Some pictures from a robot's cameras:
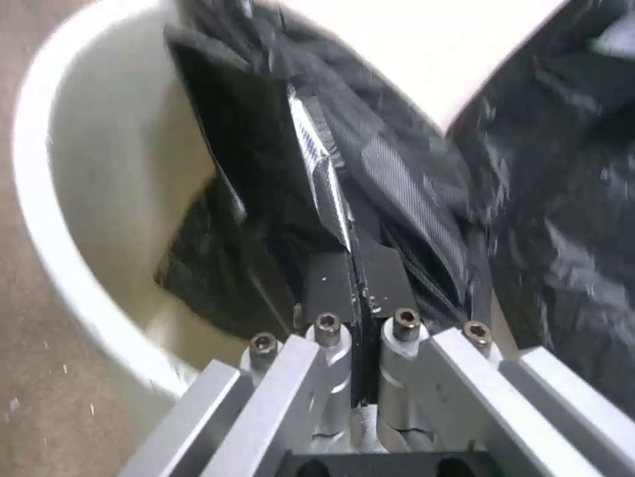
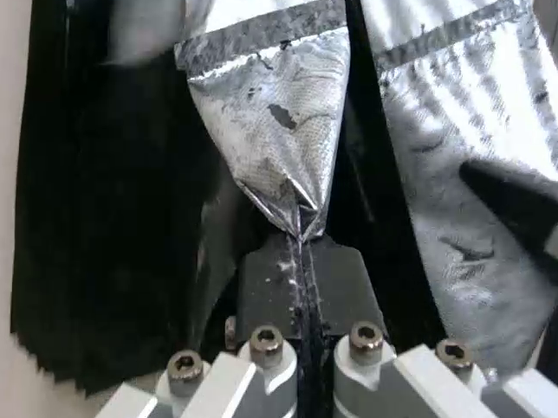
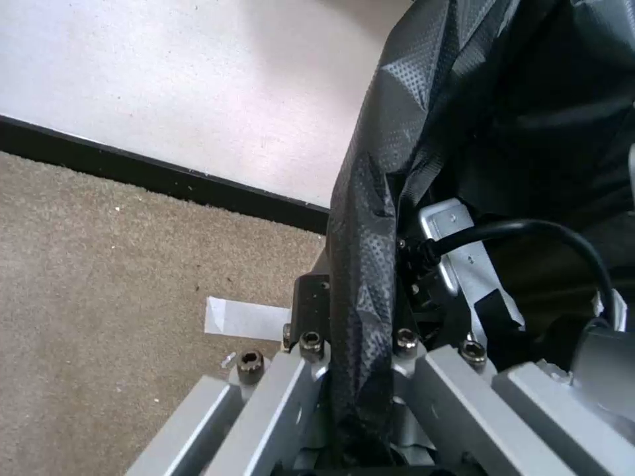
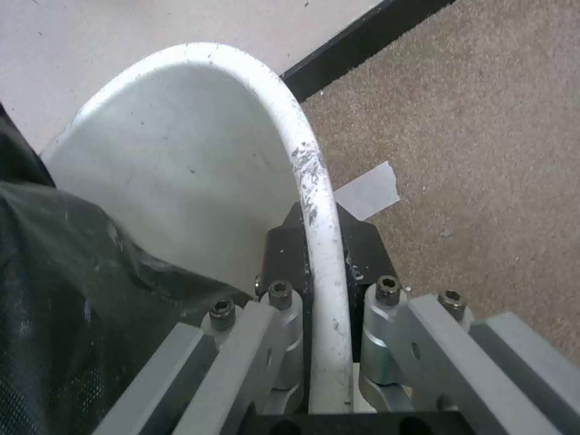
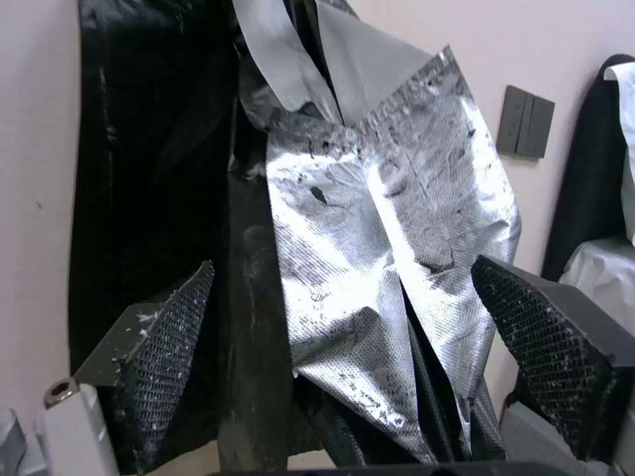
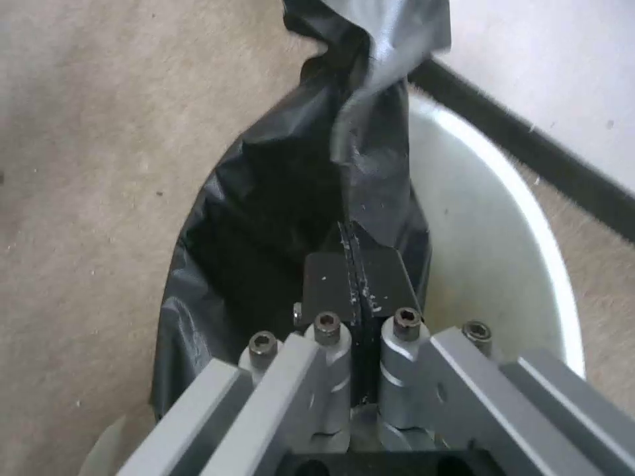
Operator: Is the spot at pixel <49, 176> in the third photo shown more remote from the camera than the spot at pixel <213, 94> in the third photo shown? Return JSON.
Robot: {"answer": true}
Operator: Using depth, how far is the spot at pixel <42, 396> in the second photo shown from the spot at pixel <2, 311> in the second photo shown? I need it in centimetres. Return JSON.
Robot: {"answer_cm": 8.1}
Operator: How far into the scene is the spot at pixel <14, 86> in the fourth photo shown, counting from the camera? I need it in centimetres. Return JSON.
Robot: {"answer_cm": 40.4}
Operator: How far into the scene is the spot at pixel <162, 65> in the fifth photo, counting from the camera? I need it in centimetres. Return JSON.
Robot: {"answer_cm": 24.4}
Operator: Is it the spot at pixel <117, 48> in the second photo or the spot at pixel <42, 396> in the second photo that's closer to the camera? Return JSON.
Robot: {"answer": "spot at pixel <117, 48> in the second photo"}
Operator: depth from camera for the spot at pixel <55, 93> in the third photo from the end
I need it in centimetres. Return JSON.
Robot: {"answer_cm": 42.3}
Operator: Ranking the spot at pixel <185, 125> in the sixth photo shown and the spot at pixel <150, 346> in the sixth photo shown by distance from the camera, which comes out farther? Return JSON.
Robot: {"answer": "spot at pixel <185, 125> in the sixth photo shown"}
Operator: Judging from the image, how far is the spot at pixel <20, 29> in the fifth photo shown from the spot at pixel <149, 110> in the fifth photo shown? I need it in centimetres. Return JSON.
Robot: {"answer_cm": 11.3}
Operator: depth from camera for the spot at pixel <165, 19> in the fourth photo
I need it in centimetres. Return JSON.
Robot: {"answer_cm": 39.7}
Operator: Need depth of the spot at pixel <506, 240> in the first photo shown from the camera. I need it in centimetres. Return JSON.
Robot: {"answer_cm": 40.3}
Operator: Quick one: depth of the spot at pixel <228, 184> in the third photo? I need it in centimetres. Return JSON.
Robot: {"answer_cm": 58.7}
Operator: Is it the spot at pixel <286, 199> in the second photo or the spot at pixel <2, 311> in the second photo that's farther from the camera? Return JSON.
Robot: {"answer": "spot at pixel <2, 311> in the second photo"}
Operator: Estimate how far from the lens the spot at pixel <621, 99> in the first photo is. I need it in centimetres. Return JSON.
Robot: {"answer_cm": 34.8}
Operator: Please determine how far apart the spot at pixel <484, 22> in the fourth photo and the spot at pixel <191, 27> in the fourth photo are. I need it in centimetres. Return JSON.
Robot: {"answer_cm": 40.9}
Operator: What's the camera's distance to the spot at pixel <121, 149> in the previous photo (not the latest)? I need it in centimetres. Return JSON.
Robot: {"answer_cm": 24.2}
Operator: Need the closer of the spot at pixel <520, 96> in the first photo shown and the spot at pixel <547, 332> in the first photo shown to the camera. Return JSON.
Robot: {"answer": "spot at pixel <547, 332> in the first photo shown"}
